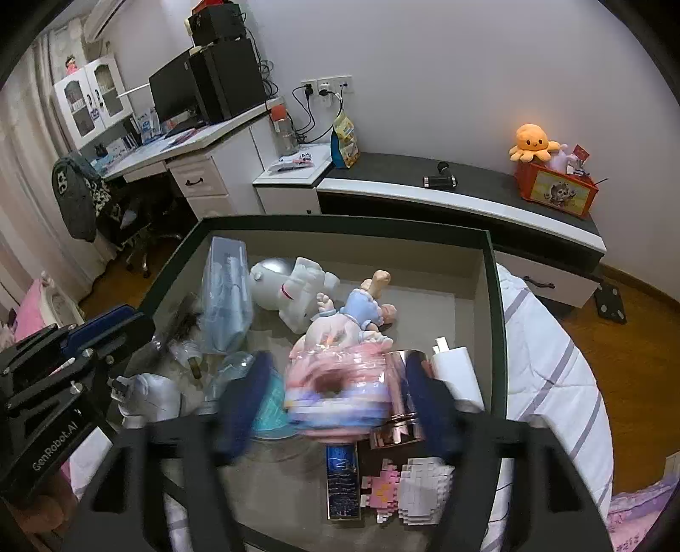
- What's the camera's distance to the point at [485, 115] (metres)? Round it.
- ~0.75 metres
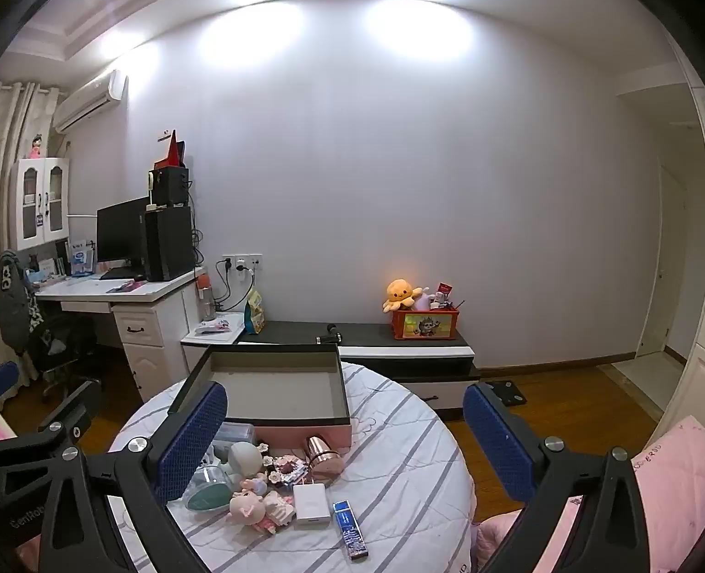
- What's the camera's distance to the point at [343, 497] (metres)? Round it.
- ~0.28 metres
